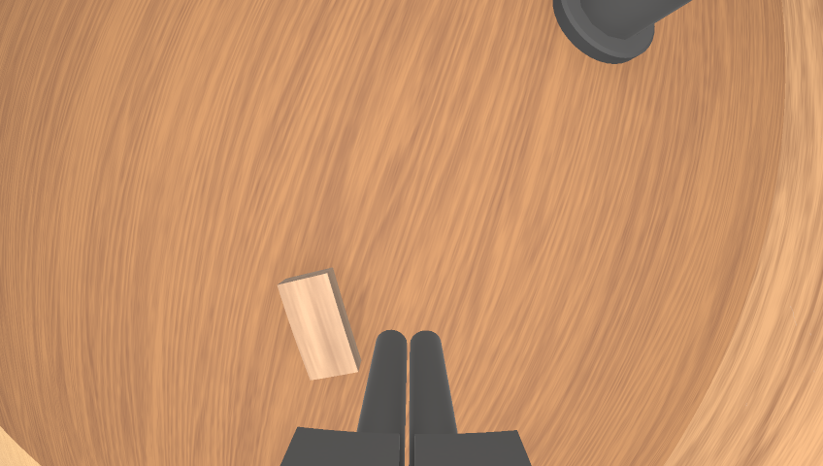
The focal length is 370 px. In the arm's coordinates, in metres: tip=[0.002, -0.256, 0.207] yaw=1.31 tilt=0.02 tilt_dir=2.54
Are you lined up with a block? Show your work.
Block: pixel (320, 324)
Going straight down, the gripper lands at: (408, 270)
Gap right in the image: about -0.062 m
Gap up in the image: about -0.037 m
Image right, in the arm's axes = (cos(yaw), sin(yaw)) = (cos(1.31), sin(1.31)) = (0.258, 0.966)
Image up, in the arm's axes = (-sin(yaw), cos(yaw)) = (-0.966, 0.258)
Move = gap right * image right + gap up * image up = -0.062 * (0.258, 0.966) + (-0.037) * (-0.966, 0.258) = (0.020, -0.069) m
Target = tip + move = (0.002, -0.256) + (0.020, -0.069) = (0.022, -0.325) m
Length of the move = sqrt(0.020^2 + (-0.069)^2) = 0.072 m
Lined up (within 0.02 m)? 0.072 >= 0.02, so no
